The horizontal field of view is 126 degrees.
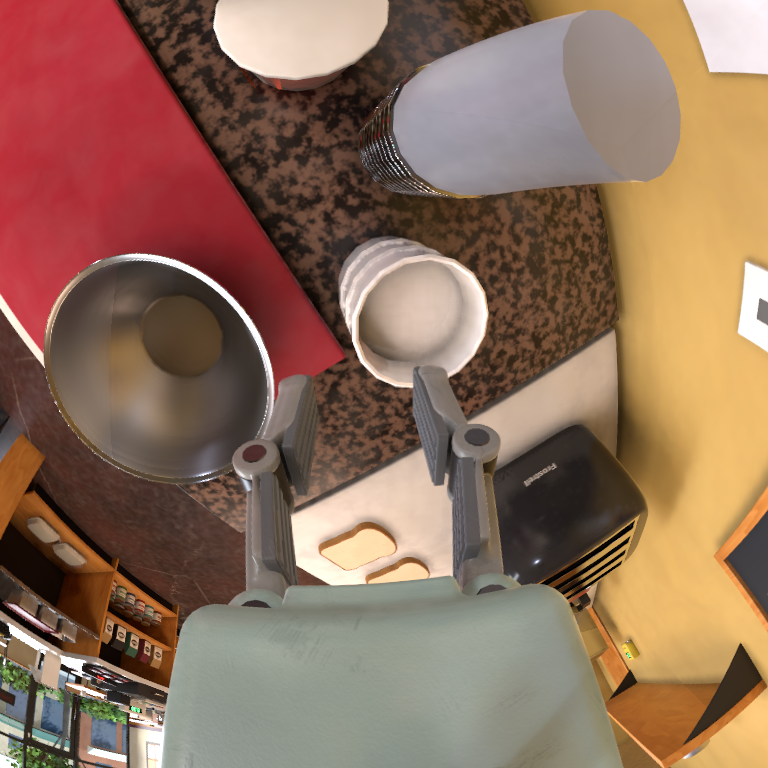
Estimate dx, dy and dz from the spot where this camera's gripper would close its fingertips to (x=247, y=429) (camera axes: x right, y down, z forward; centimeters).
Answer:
(-10.6, 2.6, 13.9)

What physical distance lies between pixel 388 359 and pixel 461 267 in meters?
0.096

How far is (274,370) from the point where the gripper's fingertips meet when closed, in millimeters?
221

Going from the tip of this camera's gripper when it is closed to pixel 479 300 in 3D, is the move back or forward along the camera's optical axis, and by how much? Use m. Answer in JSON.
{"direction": "forward", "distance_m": 0.103}

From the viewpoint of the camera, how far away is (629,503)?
1.231 ft

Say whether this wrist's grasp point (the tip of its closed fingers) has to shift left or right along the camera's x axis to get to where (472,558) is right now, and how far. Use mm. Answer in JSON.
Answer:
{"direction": "right", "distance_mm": 28}

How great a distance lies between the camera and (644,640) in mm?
816

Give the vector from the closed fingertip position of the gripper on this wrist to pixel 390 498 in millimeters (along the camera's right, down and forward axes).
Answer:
(17, 159, 368)

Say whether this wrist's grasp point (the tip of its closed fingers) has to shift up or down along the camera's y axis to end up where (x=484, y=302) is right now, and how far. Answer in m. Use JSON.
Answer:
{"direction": "up", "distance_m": 0.069}

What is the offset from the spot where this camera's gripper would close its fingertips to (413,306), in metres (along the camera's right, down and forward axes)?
(0.030, -0.071, 0.125)

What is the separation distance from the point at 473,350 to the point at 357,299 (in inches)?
3.76

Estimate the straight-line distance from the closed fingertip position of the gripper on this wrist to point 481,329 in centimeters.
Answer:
14.7

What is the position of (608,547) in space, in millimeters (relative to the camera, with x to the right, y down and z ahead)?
(328, 239, 399)

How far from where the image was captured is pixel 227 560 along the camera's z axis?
1.944m

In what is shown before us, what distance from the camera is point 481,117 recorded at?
9.7 cm

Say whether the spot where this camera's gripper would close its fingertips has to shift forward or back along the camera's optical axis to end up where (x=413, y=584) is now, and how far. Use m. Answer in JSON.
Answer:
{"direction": "back", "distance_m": 0.079}

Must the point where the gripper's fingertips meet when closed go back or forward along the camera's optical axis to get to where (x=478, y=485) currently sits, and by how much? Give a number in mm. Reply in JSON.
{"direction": "back", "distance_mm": 49}

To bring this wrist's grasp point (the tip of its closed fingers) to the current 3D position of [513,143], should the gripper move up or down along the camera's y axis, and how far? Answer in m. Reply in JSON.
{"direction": "up", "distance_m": 0.095}

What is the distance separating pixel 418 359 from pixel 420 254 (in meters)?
0.096

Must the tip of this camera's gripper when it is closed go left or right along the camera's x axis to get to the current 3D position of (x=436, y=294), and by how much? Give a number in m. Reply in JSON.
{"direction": "right", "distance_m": 0.047}
